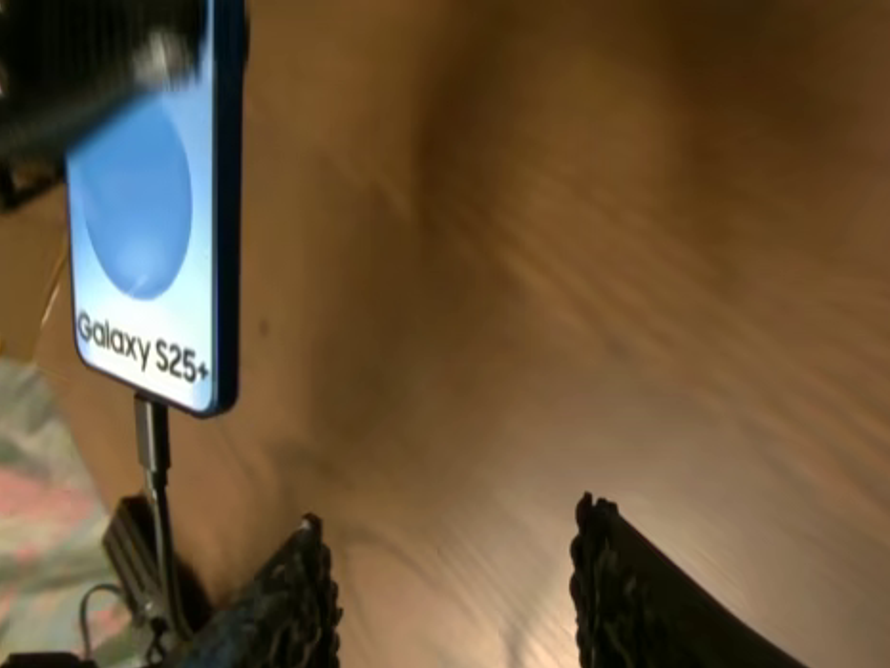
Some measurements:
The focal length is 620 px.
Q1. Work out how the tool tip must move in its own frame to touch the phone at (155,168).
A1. left 6.9 cm, up 4.6 cm and forward 8.5 cm

